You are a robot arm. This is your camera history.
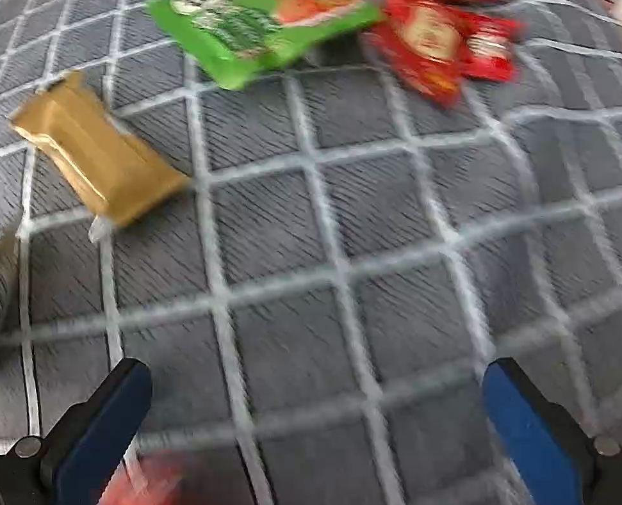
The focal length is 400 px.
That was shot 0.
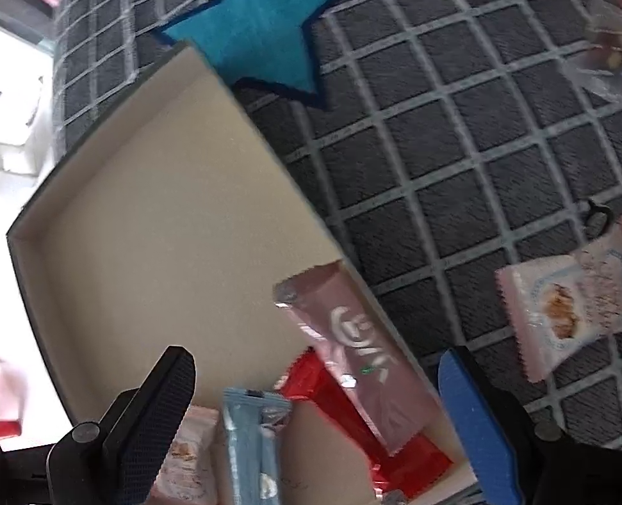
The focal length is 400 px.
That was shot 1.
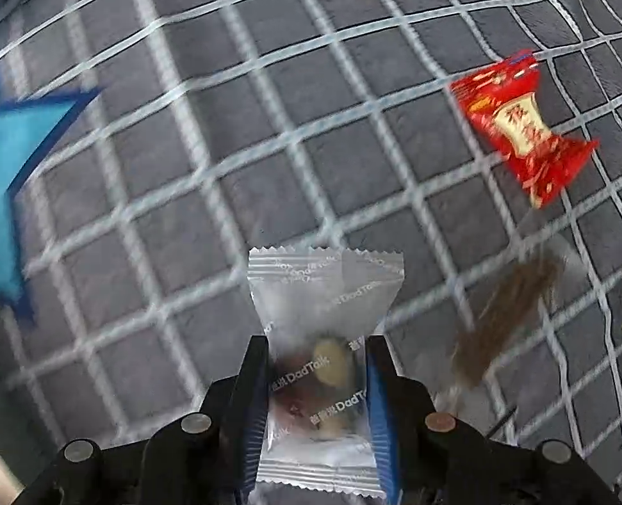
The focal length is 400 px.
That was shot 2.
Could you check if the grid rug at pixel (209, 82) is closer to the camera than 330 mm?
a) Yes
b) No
a
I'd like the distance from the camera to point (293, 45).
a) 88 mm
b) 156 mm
b
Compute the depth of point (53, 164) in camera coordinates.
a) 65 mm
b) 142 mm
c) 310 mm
b
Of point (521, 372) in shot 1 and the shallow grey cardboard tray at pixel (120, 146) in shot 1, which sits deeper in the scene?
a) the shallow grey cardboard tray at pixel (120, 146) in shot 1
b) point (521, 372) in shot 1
a
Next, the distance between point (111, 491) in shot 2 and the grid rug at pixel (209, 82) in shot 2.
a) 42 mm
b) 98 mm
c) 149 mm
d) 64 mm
c
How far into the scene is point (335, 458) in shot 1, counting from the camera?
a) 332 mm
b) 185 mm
b
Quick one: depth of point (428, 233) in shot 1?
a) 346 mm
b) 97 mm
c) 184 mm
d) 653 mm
c
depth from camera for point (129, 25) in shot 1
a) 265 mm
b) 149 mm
a
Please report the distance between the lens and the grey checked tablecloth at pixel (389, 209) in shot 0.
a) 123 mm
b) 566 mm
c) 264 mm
a
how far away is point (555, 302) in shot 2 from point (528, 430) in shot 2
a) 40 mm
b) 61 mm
b
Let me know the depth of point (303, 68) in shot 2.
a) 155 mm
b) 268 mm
a
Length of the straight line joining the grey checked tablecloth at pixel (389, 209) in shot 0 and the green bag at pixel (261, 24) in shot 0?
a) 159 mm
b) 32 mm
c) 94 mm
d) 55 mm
c
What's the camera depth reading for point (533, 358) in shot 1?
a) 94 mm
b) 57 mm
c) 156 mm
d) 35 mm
c
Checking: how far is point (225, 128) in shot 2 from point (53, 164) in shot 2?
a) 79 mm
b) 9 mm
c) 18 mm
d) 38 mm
a
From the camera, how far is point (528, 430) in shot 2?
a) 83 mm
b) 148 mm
b
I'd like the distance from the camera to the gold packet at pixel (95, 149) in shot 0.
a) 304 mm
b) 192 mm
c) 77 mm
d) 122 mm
d
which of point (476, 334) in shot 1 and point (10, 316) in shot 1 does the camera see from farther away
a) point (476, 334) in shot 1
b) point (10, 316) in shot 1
b
